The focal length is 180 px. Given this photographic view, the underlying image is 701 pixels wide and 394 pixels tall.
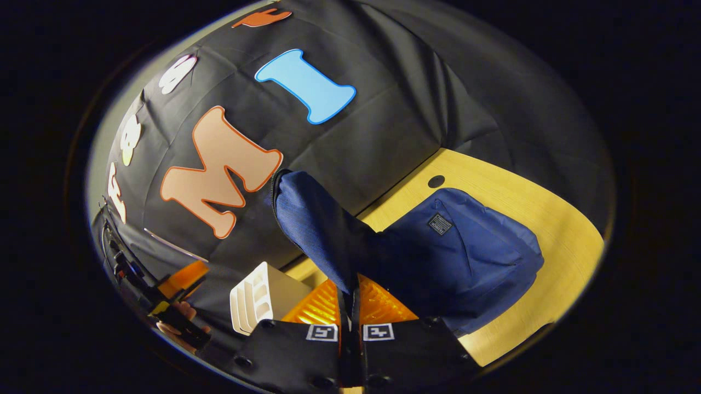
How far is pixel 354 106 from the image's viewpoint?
360 millimetres

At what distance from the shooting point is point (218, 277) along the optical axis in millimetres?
488

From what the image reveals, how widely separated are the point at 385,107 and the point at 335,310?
0.45 metres

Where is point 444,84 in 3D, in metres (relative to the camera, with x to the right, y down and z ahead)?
(0.262, -0.371, 0.331)

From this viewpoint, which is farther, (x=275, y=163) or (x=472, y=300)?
(x=275, y=163)

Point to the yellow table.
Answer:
(548, 219)

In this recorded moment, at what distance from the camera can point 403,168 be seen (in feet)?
1.55

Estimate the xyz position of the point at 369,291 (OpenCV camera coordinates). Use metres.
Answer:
(0.014, 0.073, 0.110)

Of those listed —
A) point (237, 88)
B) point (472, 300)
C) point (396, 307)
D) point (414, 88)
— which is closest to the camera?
point (396, 307)

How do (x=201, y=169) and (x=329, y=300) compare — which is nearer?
(x=329, y=300)

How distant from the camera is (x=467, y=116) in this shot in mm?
374

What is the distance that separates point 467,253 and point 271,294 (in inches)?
15.47

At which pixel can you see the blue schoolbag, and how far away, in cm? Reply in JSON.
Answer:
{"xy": [455, 257], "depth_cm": 22.8}

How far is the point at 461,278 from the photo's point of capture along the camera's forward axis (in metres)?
0.20

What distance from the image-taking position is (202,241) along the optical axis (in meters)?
0.39

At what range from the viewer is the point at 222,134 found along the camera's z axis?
0.999 ft

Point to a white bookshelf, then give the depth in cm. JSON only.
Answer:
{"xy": [258, 297], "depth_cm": 32.4}

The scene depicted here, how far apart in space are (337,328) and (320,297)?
38 millimetres

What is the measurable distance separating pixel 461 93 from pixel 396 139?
274mm

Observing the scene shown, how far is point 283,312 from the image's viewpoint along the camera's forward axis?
0.28m
